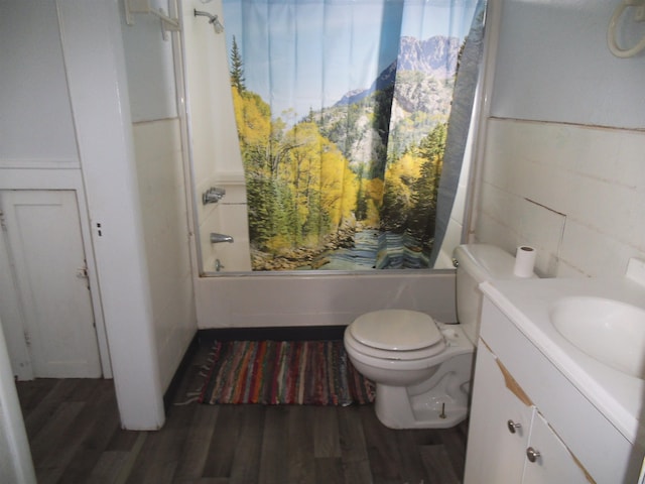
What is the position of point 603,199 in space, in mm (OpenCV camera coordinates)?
(887, -135, 1410)

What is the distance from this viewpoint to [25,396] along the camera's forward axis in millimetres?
2066

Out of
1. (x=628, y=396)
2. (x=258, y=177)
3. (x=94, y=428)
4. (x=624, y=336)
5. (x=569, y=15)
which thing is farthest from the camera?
(x=258, y=177)

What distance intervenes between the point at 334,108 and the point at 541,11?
0.96m

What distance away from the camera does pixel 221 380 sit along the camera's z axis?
88.2 inches

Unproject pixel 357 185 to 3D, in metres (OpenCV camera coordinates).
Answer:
(0.18, -0.30, 2.37)

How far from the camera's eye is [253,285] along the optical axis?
2.53 m

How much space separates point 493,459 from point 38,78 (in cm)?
212

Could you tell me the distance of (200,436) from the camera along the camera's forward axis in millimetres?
1878

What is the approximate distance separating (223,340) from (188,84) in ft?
4.65

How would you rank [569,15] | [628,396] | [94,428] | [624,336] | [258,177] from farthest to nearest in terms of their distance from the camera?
[258,177] → [94,428] → [569,15] → [624,336] → [628,396]

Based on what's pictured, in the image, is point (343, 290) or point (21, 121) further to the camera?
point (343, 290)

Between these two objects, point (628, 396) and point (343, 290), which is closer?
point (628, 396)

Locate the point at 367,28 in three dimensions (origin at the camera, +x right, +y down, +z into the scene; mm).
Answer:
(215, -1024, 2143)

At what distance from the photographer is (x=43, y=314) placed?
2.09 meters

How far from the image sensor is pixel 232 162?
2.43 metres

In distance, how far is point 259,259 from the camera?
2.49m

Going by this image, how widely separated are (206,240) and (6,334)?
3.34ft

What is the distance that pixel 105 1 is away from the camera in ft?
4.68

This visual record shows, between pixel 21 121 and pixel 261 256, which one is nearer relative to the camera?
pixel 21 121

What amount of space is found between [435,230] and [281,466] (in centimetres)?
143

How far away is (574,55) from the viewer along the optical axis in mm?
1554

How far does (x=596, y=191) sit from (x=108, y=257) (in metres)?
1.71
